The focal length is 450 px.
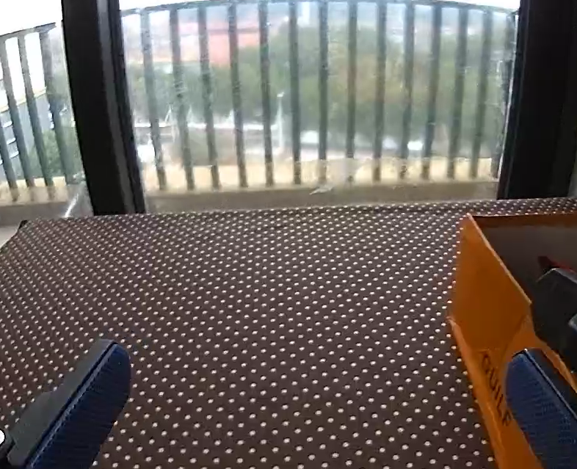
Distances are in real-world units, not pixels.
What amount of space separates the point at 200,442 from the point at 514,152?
0.69 meters

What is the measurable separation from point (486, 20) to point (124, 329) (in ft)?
2.30

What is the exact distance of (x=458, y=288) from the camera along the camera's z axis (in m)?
0.37

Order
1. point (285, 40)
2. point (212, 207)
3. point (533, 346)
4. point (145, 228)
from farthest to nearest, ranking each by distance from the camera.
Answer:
point (212, 207) → point (285, 40) → point (145, 228) → point (533, 346)

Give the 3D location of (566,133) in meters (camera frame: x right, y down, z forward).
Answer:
(0.478, -0.171, 0.661)

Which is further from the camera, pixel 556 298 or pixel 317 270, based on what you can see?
pixel 317 270

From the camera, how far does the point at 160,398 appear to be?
328 mm

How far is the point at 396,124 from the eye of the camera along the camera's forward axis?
74.6 cm

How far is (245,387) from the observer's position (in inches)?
13.35

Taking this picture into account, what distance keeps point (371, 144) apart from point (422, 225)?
0.26m

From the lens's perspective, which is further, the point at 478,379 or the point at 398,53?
the point at 398,53

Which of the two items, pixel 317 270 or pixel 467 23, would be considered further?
pixel 467 23

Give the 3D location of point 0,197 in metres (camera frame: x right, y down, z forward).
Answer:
(-1.576, -0.184, 2.099)

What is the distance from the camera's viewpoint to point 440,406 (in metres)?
0.31

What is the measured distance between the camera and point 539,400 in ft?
0.28

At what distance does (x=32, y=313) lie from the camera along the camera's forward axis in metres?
0.41

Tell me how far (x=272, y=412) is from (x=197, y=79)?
551 millimetres

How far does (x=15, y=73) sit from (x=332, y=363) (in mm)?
2140

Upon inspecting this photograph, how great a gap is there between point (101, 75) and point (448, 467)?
2.138ft

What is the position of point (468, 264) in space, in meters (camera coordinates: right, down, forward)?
(0.142, 0.025, 0.338)

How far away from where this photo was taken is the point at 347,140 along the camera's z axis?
2.492 ft

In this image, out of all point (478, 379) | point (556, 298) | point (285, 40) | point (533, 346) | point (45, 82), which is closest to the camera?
point (556, 298)

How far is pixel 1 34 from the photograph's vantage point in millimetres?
1639
